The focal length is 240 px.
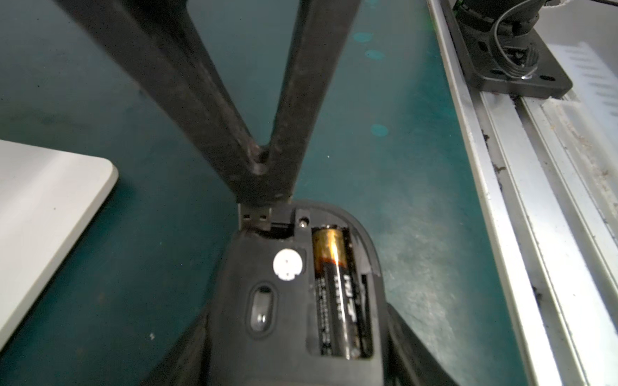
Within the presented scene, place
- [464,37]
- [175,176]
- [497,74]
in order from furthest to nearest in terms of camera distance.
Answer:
[464,37]
[497,74]
[175,176]

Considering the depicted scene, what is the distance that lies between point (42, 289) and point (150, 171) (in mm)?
66

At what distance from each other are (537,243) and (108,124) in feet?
0.845

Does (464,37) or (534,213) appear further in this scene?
(464,37)

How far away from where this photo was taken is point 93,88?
16.6 centimetres

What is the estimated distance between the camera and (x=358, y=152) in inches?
5.81

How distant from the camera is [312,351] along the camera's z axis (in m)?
0.070

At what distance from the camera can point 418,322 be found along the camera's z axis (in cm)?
10.3

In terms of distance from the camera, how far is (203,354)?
0.232 ft

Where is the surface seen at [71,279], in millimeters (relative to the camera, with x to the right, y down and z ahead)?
(-106, 36, 102)

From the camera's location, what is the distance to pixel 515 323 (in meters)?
0.107

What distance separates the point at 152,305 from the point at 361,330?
0.086 meters

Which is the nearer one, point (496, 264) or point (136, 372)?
point (136, 372)

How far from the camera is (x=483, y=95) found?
18.3cm

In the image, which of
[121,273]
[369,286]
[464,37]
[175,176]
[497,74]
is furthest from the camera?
[464,37]

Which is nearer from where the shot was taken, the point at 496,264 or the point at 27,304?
the point at 27,304

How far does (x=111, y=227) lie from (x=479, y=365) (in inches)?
6.82

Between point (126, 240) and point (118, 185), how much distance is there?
1.33 inches

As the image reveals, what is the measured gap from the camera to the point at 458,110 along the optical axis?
173 mm

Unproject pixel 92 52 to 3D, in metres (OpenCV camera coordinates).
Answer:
(-0.186, -0.112, 0.189)

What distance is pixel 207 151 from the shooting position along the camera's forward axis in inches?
2.31

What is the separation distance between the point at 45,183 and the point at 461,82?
0.280 m

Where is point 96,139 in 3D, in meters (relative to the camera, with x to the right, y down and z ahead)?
(-0.134, -0.032, 0.142)
